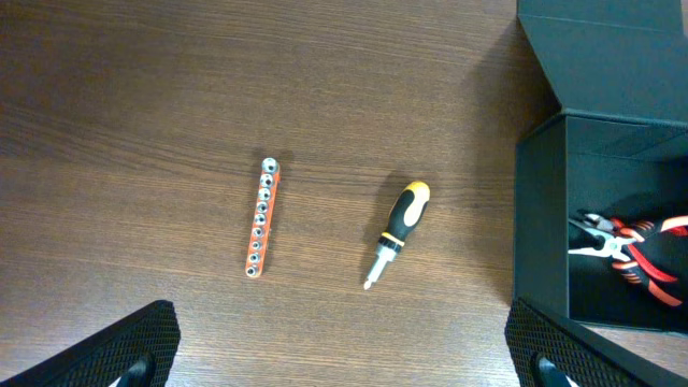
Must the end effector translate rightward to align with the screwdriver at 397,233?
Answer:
yes
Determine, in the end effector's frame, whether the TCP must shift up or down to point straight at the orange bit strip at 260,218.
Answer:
Move the gripper down.
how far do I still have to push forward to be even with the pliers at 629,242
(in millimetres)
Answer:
The pliers at 629,242 is 224mm ahead.
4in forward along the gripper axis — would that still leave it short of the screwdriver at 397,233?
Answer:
yes
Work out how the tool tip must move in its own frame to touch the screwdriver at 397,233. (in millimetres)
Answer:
Move the gripper 51mm to the right, 113mm down and 219mm forward.
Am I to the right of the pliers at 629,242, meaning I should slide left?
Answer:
no
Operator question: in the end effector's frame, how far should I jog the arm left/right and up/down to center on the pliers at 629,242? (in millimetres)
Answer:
To center the pliers at 629,242 on the tool axis, the gripper moves 290mm to the right and 127mm down.
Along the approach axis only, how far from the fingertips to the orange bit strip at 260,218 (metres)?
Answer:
The orange bit strip at 260,218 is 0.230m ahead.
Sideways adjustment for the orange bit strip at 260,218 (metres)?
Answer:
Estimate: 0.084m to the left.
